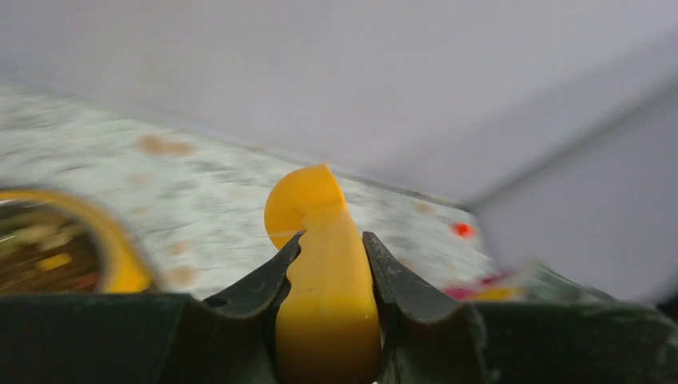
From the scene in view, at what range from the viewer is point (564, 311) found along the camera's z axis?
0.109 feet

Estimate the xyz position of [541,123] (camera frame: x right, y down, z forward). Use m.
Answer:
(0.463, -0.166, 0.785)

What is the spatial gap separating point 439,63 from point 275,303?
0.572m

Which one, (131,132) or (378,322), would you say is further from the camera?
(131,132)

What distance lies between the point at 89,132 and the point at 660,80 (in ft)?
3.519

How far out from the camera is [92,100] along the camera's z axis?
47.6cm

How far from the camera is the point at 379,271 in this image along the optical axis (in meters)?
0.097

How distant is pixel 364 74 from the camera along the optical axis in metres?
0.545

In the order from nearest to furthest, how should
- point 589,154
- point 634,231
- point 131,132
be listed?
point 131,132 → point 634,231 → point 589,154

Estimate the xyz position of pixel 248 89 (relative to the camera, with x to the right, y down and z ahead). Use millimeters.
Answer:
(-141, -162, 523)

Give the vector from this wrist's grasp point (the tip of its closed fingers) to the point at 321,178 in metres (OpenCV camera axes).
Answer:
(-0.008, -0.028, 0.035)

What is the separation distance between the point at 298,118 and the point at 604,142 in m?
0.743

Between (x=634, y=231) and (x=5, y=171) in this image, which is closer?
(x=5, y=171)

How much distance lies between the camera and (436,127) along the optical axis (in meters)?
0.710

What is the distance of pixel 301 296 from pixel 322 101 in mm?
533

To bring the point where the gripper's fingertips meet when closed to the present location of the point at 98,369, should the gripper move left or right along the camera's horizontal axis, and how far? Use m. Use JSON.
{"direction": "left", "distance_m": 0.019}

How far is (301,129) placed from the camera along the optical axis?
2.044 ft

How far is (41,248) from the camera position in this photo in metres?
0.332

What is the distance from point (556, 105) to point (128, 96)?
81.3 cm

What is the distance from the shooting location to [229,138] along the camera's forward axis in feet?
1.967

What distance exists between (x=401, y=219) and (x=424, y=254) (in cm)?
9.4

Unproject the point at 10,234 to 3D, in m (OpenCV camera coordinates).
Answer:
(-0.313, 0.037, 0.323)

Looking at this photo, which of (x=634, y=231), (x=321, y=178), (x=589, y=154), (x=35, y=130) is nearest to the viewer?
(x=321, y=178)

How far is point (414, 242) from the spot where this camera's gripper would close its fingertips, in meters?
0.667

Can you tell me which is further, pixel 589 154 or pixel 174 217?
pixel 589 154

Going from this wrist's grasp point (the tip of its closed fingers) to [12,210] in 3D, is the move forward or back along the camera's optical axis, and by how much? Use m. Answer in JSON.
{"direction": "forward", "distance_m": 0.173}

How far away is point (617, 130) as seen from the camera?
801 millimetres
